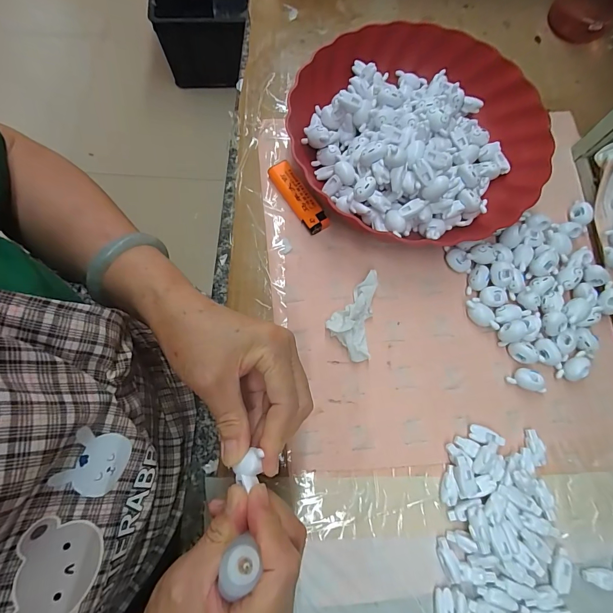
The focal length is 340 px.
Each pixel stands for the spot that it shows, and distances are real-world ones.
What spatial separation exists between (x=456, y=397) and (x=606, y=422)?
0.13 meters

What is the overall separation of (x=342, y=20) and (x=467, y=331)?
1.318 feet

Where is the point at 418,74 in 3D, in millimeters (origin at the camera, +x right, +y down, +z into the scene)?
(127, -263, 390)

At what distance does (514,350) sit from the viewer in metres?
0.30

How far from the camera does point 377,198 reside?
1.020 feet

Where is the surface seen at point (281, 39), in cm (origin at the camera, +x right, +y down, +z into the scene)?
(-2.9, -31.8, 41.1)

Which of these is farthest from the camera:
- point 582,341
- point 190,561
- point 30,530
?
point 582,341

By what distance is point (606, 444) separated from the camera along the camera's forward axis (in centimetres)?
29.7

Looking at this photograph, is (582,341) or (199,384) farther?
(582,341)

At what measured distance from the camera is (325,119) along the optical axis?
355 mm

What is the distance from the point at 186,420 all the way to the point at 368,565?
7.64 inches

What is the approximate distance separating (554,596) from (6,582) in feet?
1.15

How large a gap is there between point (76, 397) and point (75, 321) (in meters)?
0.04

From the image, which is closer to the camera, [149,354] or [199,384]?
[199,384]

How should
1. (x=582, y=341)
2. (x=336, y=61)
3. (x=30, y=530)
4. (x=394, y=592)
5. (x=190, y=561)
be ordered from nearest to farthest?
(x=30, y=530), (x=190, y=561), (x=394, y=592), (x=582, y=341), (x=336, y=61)

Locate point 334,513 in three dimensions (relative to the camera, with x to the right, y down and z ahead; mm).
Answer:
(22, 160, 267)

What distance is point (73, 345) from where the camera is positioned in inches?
7.35

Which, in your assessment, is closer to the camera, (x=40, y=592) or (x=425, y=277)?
(x=40, y=592)

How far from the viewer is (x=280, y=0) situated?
42.9 cm

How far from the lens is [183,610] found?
18.3cm

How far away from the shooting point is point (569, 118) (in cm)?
39.5

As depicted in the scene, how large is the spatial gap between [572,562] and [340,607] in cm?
18.1

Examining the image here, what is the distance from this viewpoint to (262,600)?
0.568 ft
